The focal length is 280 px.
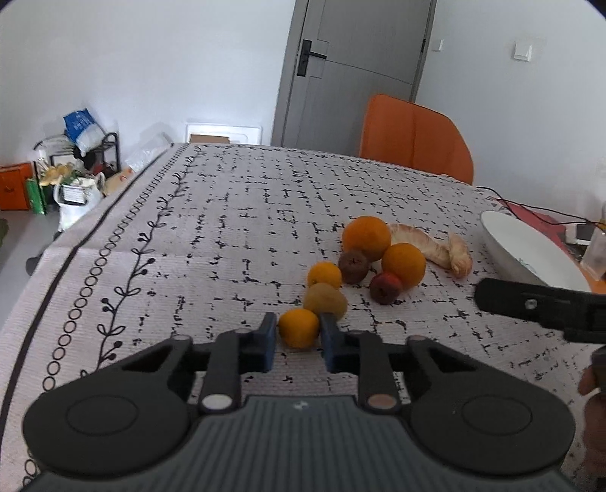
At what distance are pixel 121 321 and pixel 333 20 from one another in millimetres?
1785

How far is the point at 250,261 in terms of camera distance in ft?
0.71

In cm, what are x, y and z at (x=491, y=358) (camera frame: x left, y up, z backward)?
(-14.7, -8.1, -17.0)

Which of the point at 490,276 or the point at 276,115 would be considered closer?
the point at 490,276

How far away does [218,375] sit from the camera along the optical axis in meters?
0.07

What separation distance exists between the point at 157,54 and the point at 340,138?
4.176 ft

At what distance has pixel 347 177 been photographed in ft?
1.37

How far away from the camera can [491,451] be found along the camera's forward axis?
0.04m

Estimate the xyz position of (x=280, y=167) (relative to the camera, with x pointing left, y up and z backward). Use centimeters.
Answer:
(3.0, 13.1, -41.2)

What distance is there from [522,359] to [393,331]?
0.417 feet

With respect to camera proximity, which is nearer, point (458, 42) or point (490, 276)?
point (490, 276)

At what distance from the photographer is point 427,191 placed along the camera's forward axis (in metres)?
0.45

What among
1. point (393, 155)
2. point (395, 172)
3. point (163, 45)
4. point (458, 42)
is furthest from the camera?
point (163, 45)

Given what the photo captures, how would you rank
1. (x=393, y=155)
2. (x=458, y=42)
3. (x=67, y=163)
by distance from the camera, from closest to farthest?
(x=393, y=155) → (x=458, y=42) → (x=67, y=163)

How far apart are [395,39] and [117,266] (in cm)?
190.5

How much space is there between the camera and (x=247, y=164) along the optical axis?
0.40m

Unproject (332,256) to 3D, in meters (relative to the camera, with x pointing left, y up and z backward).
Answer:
(-0.028, -0.002, -0.248)

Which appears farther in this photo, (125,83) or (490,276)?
(125,83)

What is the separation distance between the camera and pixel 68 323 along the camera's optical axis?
0.13m

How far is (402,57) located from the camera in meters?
1.39

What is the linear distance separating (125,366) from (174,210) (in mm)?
215

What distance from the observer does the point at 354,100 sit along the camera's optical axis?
5.064 feet

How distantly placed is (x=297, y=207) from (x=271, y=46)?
1510mm
